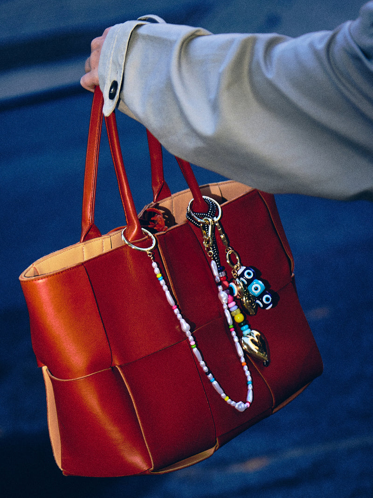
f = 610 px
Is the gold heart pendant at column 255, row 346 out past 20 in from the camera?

yes

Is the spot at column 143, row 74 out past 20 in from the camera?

yes

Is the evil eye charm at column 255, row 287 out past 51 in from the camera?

no

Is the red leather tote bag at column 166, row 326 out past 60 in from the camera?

no

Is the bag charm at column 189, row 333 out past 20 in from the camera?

yes

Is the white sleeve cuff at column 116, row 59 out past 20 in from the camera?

yes

